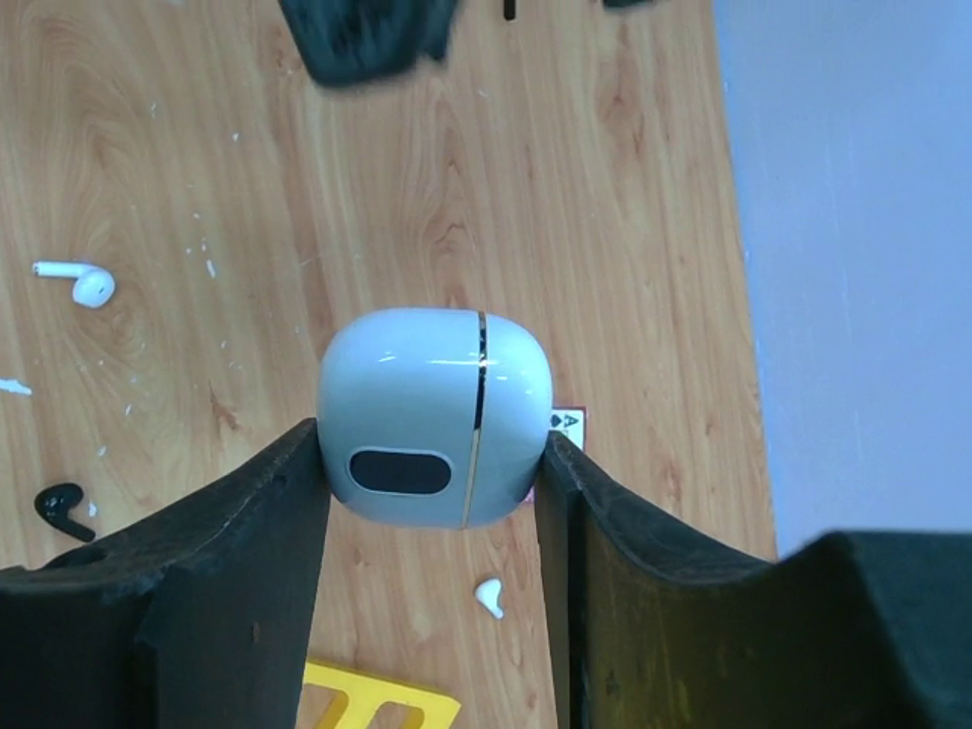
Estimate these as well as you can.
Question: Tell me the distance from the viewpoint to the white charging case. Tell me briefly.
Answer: Estimated at 0.112 meters.

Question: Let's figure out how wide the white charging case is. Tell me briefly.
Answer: About 0.043 meters, judging by the image.

